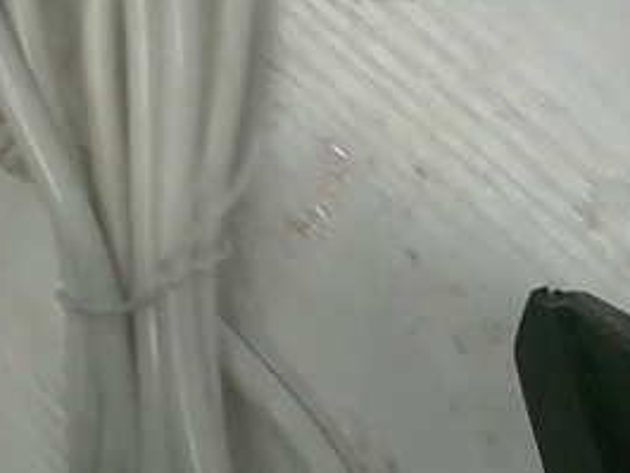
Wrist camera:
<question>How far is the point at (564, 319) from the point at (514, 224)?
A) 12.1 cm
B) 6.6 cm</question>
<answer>B</answer>
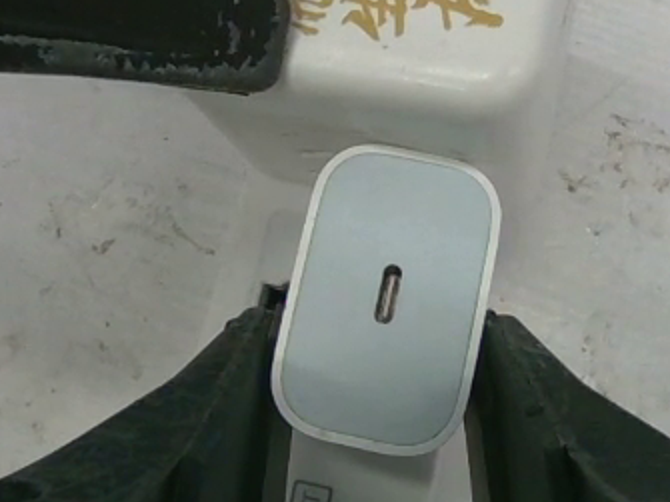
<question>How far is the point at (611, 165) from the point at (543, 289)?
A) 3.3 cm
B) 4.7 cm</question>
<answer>A</answer>
